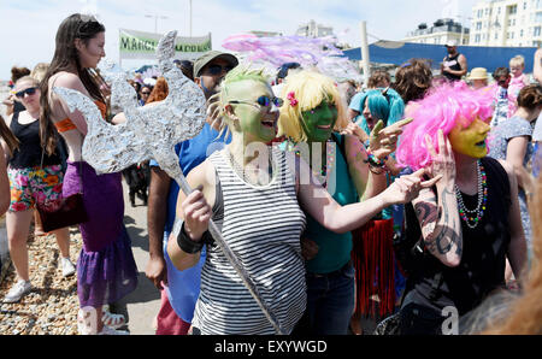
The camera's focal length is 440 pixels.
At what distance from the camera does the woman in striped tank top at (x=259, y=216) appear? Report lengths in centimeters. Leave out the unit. 144.3
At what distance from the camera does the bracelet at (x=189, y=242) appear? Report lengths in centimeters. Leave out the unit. 131.4
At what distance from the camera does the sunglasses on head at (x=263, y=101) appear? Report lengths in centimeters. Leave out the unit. 146.5
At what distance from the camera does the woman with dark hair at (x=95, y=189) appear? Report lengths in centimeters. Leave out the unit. 211.8
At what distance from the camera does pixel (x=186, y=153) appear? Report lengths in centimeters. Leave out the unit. 180.8
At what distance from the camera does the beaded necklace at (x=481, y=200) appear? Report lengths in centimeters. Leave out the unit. 157.3
